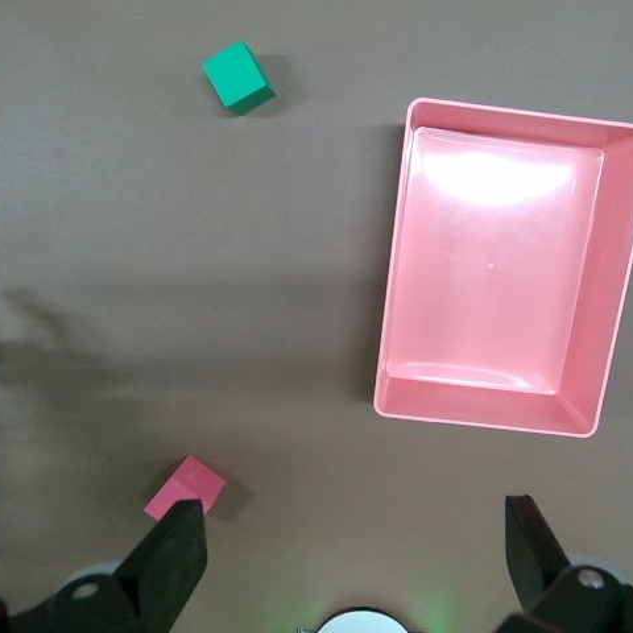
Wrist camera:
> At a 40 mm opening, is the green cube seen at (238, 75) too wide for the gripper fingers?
Yes.
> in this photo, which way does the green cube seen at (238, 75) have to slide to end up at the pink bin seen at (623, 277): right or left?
right
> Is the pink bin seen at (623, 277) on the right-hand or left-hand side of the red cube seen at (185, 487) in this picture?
right
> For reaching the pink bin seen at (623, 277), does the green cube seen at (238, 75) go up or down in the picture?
down
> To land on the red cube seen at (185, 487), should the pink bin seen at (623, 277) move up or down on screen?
down
